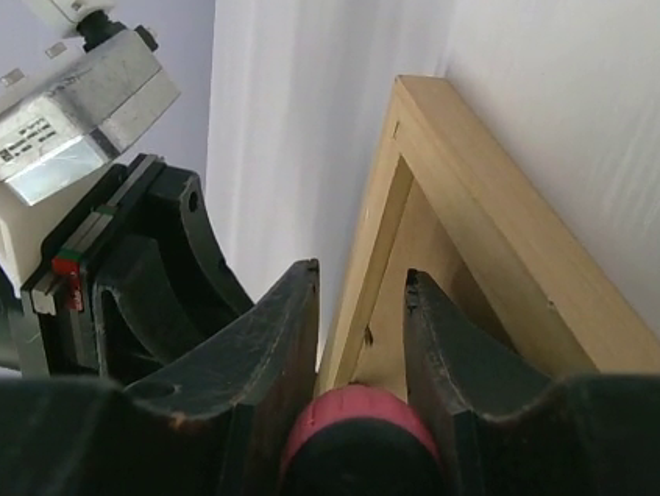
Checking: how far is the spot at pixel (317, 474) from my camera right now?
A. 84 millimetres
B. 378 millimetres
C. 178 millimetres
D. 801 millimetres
A
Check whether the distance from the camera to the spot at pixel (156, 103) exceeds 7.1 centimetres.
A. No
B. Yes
B
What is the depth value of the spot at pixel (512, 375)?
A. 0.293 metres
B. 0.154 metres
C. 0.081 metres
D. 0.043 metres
C
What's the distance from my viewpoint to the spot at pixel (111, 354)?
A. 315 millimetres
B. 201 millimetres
B
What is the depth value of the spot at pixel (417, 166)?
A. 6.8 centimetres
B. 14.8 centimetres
B
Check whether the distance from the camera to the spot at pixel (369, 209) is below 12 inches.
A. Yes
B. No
A
